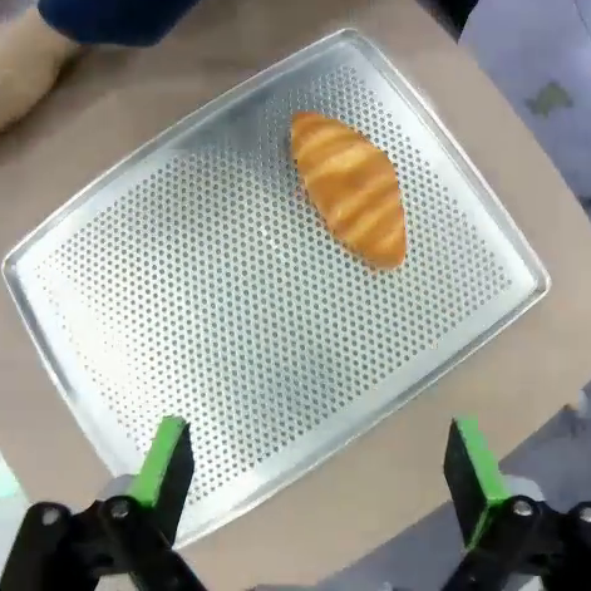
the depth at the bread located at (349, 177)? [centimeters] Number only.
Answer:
32.3
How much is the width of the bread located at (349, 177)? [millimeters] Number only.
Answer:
66
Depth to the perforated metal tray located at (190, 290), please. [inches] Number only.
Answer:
14.4
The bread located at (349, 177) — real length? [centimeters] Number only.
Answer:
13.8
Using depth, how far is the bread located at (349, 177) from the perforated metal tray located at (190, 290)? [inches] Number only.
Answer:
6.2
